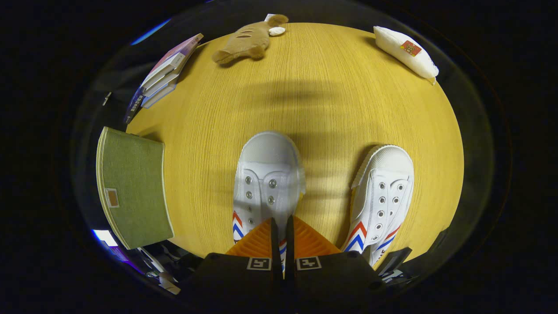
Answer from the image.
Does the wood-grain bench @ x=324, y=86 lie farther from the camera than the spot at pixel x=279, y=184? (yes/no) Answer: yes
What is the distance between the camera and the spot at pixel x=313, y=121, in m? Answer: 0.203 meters
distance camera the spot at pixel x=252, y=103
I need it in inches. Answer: 9.0 inches
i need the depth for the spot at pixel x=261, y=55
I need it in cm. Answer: 23.3 centimeters
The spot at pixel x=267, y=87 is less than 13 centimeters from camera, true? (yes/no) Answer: no
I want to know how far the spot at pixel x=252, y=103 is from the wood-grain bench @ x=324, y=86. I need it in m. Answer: 0.125 meters
